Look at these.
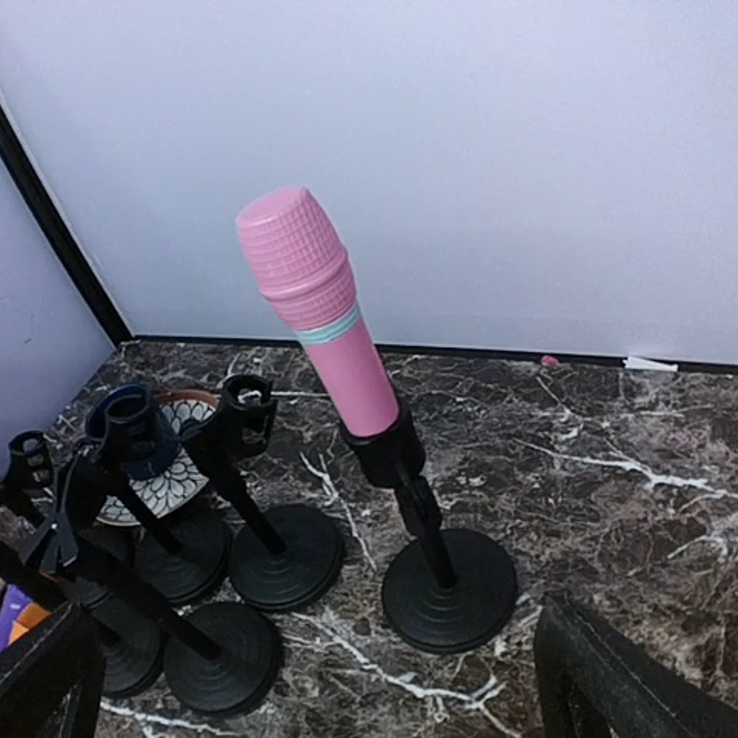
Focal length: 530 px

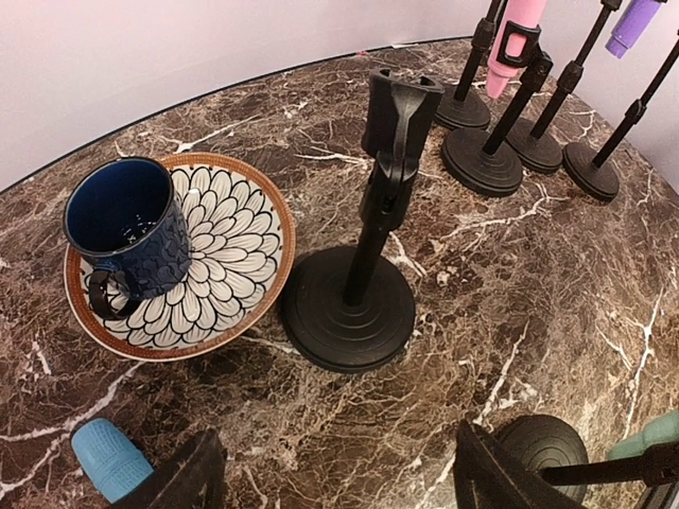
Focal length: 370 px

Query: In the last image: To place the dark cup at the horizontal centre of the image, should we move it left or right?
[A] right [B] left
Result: A
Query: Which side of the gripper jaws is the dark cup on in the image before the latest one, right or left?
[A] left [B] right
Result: A
